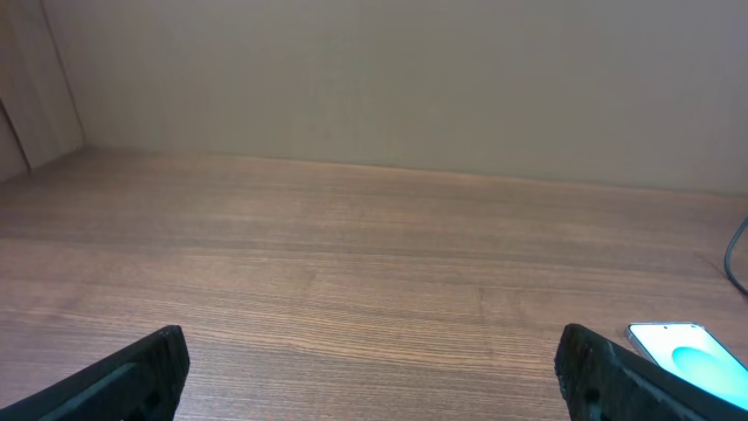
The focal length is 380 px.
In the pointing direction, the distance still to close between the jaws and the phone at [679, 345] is 0.165 m.
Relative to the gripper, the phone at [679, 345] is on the right.
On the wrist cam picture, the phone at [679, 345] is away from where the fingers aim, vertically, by 0.169 m down.
